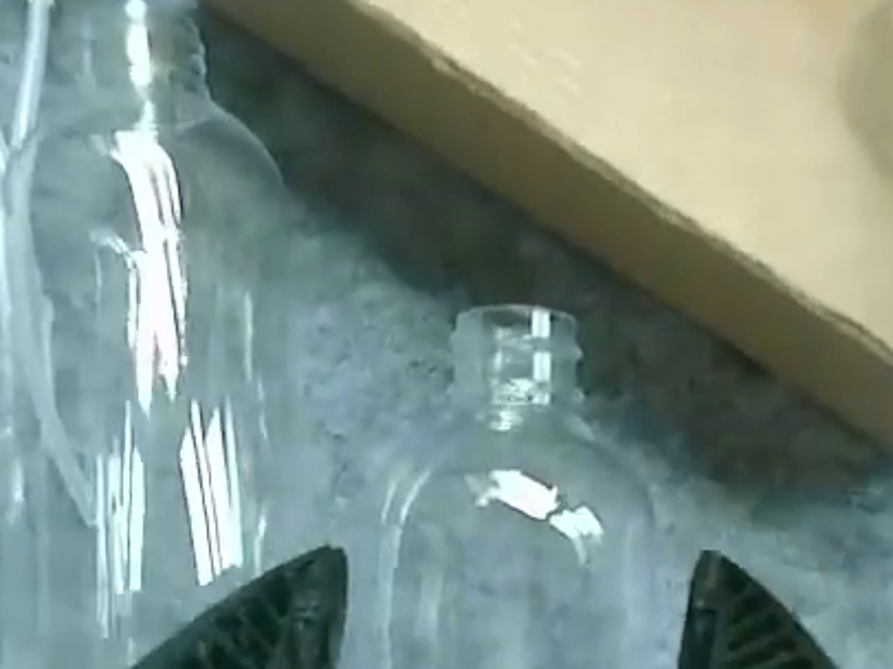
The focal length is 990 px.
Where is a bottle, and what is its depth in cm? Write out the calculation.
Pixel: (148, 368)
Opposite edges: (6, 372), (290, 367)
Apparent size = sqrt((290 - 6)^2 + (372 - 367)^2) = 284 px
Physical size: about 4.7 cm
Distance from the camera = focal length * physical size / apparent size = 990 * 4.7 / 284 = 16.4 cm
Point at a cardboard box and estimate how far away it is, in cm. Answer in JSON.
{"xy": [612, 38], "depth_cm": 17.3}
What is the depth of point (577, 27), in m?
0.173
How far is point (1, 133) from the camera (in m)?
0.172
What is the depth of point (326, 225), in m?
0.170
